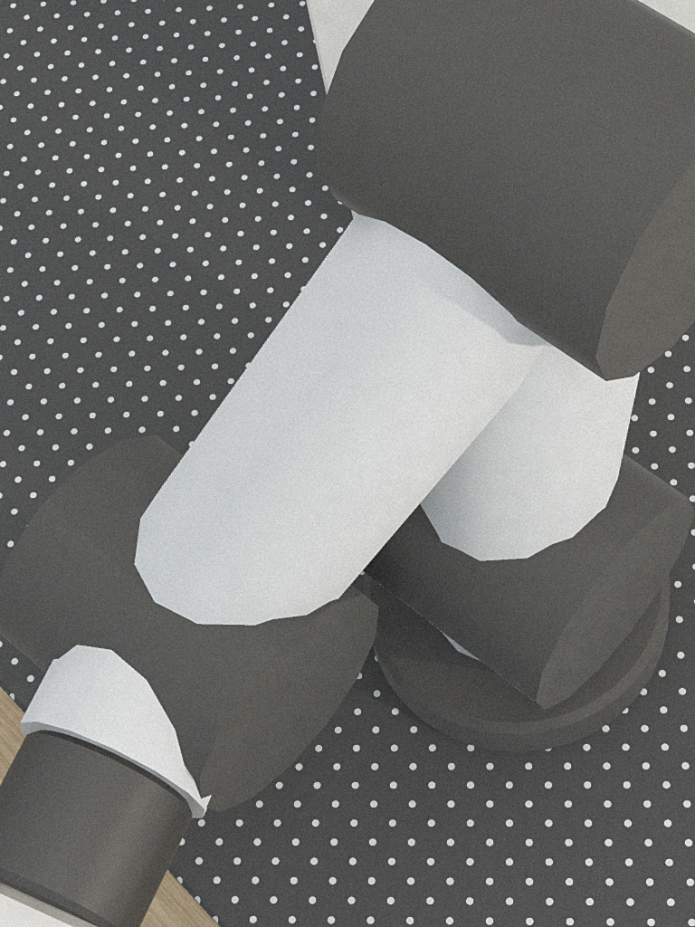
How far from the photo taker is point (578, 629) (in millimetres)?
803

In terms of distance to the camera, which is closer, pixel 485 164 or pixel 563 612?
pixel 485 164

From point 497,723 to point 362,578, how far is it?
0.374ft

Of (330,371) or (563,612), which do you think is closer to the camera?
(330,371)

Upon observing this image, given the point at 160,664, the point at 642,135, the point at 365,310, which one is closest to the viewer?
the point at 642,135

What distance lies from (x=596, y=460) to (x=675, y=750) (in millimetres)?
210

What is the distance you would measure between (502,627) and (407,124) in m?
0.255

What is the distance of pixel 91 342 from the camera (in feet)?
3.393

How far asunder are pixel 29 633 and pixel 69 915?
4.58 inches

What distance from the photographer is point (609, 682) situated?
0.884 metres

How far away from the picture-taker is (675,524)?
829 millimetres

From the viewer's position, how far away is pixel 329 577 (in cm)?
74.6

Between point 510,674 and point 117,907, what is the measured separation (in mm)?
188

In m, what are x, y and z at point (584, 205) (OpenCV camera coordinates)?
(0.071, -0.077, 0.591)

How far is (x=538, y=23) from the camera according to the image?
609mm

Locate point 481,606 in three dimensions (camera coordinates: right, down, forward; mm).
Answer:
(55, 59, 805)

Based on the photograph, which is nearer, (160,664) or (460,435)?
(460,435)

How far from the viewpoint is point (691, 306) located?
26.18 inches

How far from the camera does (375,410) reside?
0.681m

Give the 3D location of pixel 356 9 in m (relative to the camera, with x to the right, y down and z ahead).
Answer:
(0.004, -0.200, 0.865)

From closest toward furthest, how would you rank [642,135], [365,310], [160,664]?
[642,135] → [365,310] → [160,664]

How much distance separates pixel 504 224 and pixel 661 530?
0.802 ft

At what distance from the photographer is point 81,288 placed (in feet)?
3.443
